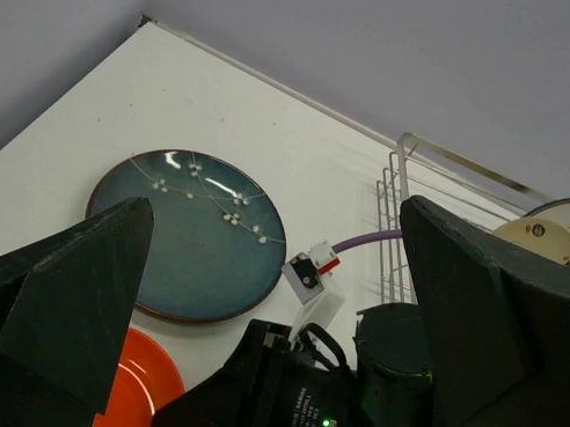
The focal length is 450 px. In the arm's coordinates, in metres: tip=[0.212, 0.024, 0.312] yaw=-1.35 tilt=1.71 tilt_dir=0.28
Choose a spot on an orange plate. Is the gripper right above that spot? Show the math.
Orange plate: pixel (147, 383)
Going straight down, the gripper lands: below the picture
Offset right in the picture: about 0.008 m
Offset up in the picture: about 0.049 m
Picture right, in the arm's axes = (cos(yaw), sin(yaw)) = (cos(-1.35), sin(-1.35)) = (0.219, -0.976)
Picture up, in the arm's axes = (-sin(yaw), cos(yaw)) = (0.976, 0.219)
Move = offset right * picture right + offset up * picture up = 0.008 * (0.219, -0.976) + 0.049 * (0.976, 0.219) = (0.050, 0.003) m
New position = tip + move = (0.212, 0.024) + (0.050, 0.003) = (0.262, 0.027) m
Distance to move = sqrt(0.050^2 + 0.003^2) = 0.050 m
Lined up (within 0.02 m)? 0.050 >= 0.02, so no
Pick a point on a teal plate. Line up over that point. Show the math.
Teal plate: pixel (217, 252)
Going straight down, the gripper lands: below the picture
Offset right in the picture: about 0.049 m
Offset up in the picture: about 0.188 m
Picture right, in the arm's axes = (cos(yaw), sin(yaw)) = (cos(-1.35), sin(-1.35)) = (0.219, -0.976)
Picture up, in the arm's axes = (-sin(yaw), cos(yaw)) = (0.976, 0.219)
Move = offset right * picture right + offset up * picture up = 0.049 * (0.219, -0.976) + 0.188 * (0.976, 0.219) = (0.194, -0.007) m
New position = tip + move = (0.212, 0.024) + (0.194, -0.007) = (0.406, 0.017) m
Distance to move = sqrt(0.194^2 + (-0.007)^2) = 0.194 m
Already lined up (within 0.02 m)? 0.194 >= 0.02, so no
